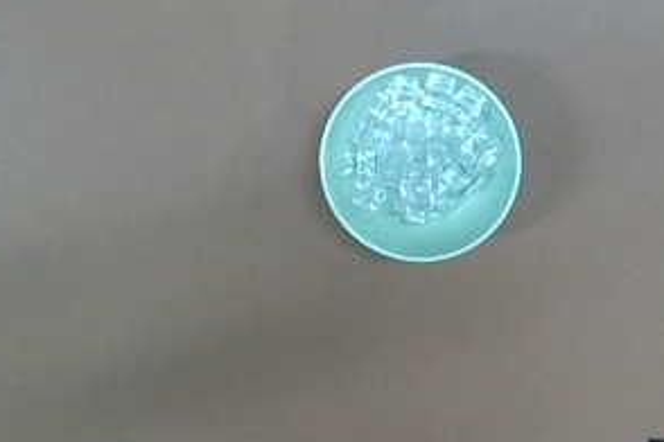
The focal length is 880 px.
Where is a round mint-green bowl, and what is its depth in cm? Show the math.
Pixel: (455, 233)
Edge pixels: (319, 162), (520, 162)
Span in pixels = 520 - 319 = 201 px
Real span ≈ 13.5 cm
Depth = focal length * real span / span in pixels = 880 * 13.5 / 201 = 59.1 cm
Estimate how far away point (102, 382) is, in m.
0.666
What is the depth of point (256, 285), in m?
0.652
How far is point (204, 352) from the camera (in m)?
0.660
